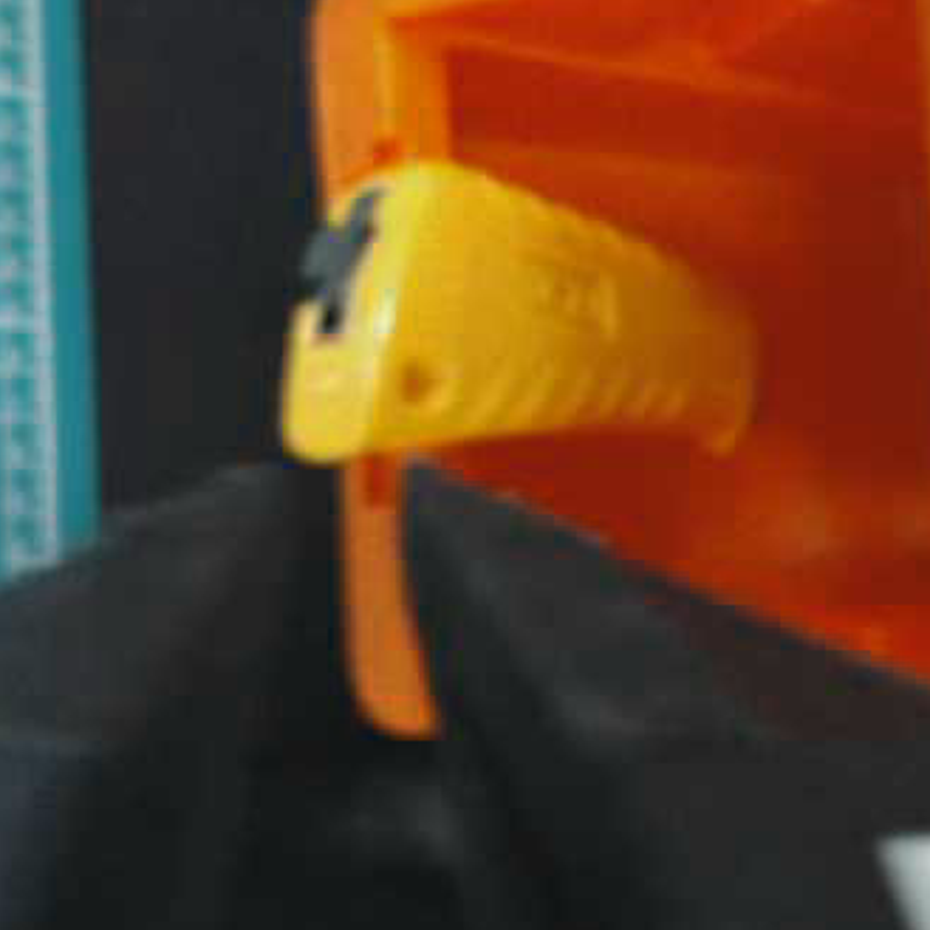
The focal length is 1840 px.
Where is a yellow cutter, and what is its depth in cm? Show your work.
Pixel: (513, 346)
Endpoints: (513, 187), (521, 433)
Apparent span = √((521 − 513)² + (433 − 187)²) = 246 px
True span ≈ 3.1 cm
Distance = focal length × true span ÷ apparent span = 1840 × 3.1 ÷ 246 = 23.2 cm
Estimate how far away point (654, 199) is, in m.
0.309
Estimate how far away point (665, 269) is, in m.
0.271
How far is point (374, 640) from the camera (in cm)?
23.8
